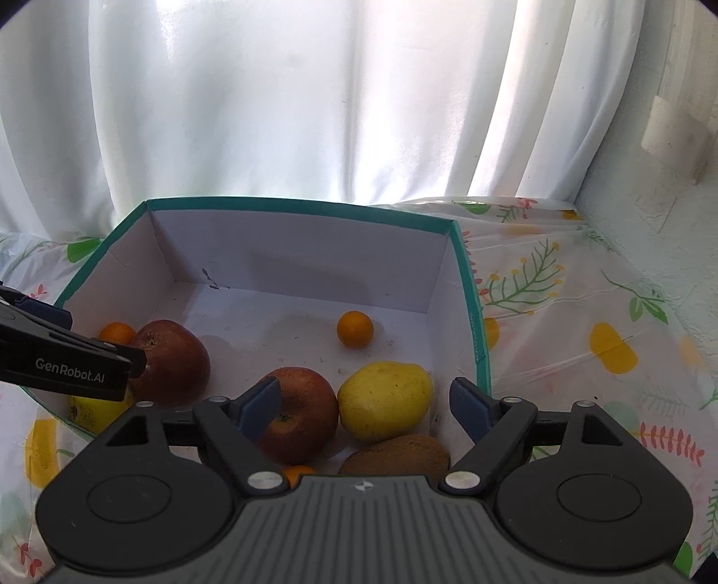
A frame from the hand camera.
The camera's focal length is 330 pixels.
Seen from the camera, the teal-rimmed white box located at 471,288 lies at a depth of 20 cm.
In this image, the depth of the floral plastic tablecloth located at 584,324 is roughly 32 cm.
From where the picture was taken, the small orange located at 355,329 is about 28 cm away.
